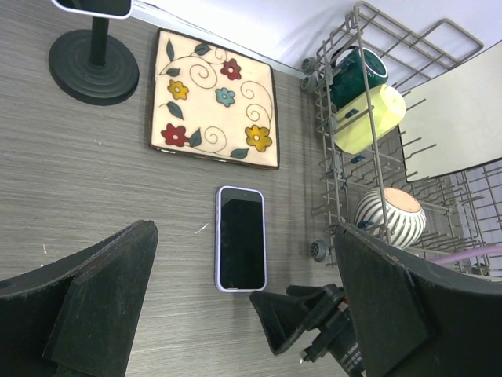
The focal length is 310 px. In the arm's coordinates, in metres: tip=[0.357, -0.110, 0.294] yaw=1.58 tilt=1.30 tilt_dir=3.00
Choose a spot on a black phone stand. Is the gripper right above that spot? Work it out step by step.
Black phone stand: pixel (92, 56)
Going straight down, the gripper lands at: (141, 281)
Error right in the picture ≈ -0.103 m
Error up in the picture ≈ 0.272 m
Picture right, in the arm's axes = (cos(yaw), sin(yaw)) = (cos(1.58), sin(1.58)) = (-0.009, 1.000)
Picture up, in the arm's axes = (-sin(yaw), cos(yaw)) = (-1.000, -0.009)
Move = error right · picture right + error up · picture up = -0.103 · (-0.009, 1.000) + 0.272 · (-1.000, -0.009) = (-0.271, -0.105) m
Goal = tip + move = (0.357, -0.110) + (-0.271, -0.105) = (0.086, -0.215) m
Length of the move = √((-0.271)² + (-0.105)²) = 0.291 m
Lined up (within 0.02 m)? 0.291 ≥ 0.02, so no
